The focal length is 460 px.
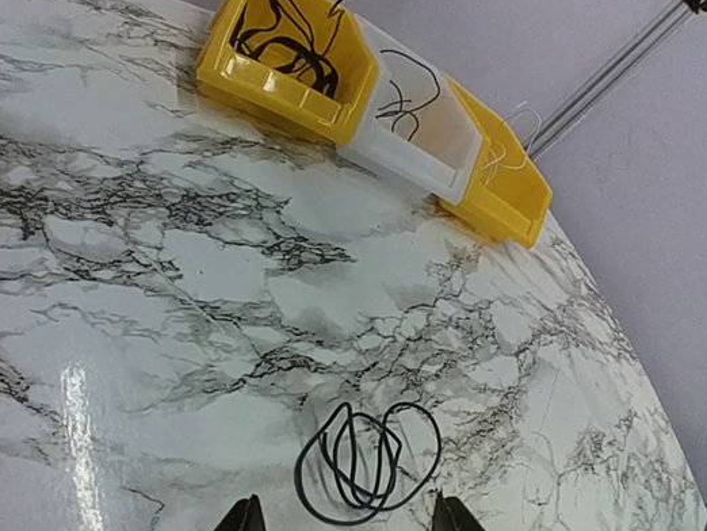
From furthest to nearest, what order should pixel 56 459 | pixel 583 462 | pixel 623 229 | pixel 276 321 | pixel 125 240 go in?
pixel 623 229 > pixel 583 462 > pixel 276 321 > pixel 125 240 > pixel 56 459

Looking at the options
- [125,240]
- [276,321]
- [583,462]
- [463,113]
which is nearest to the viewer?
[125,240]

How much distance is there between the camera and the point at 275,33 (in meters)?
0.400

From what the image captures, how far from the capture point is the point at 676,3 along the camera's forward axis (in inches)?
23.79

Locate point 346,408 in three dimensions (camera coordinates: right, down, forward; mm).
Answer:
(-3, 69, 213)

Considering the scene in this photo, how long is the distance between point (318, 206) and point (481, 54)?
0.472 meters

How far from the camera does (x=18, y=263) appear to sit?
0.150m

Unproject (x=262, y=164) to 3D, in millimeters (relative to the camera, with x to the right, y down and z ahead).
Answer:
(-61, -67, 296)

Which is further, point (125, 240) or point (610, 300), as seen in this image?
point (610, 300)

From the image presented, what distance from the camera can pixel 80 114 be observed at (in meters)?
0.219

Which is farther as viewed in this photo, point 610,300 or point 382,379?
point 610,300

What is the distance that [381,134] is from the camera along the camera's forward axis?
0.340 metres

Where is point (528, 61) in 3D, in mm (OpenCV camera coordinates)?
(286, -334, 661)

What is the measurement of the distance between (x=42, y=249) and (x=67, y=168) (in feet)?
0.174

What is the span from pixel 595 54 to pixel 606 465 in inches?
27.08

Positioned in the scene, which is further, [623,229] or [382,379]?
[623,229]

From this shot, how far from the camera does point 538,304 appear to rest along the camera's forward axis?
1.476 feet

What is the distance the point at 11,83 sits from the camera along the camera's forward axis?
197 mm

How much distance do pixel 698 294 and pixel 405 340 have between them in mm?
606

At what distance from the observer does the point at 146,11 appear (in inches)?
13.20

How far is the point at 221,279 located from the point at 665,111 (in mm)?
806

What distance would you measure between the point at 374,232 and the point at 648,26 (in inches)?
29.57

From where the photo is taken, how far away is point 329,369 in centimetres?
22.4
